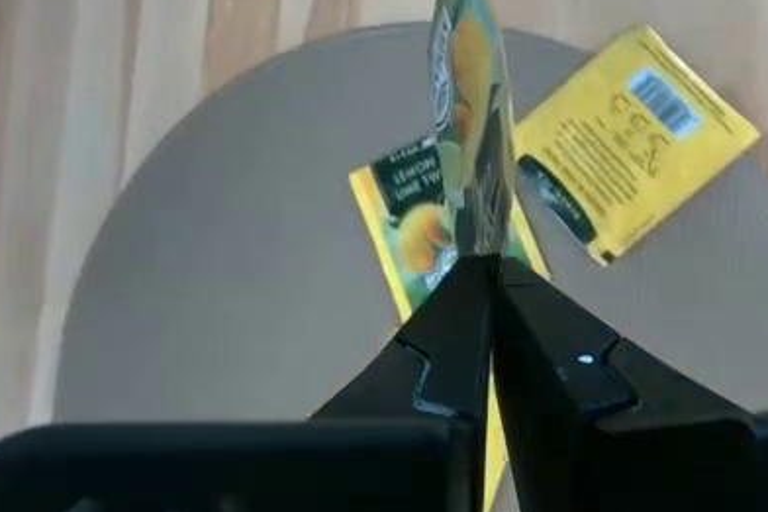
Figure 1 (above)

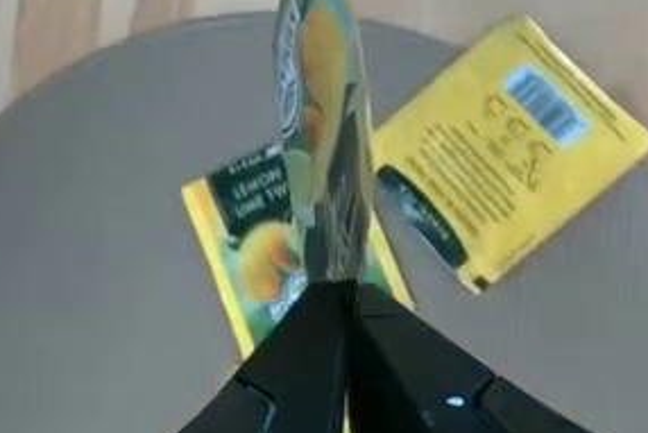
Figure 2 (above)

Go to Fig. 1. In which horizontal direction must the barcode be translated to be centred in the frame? Left.
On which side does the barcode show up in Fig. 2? Right.
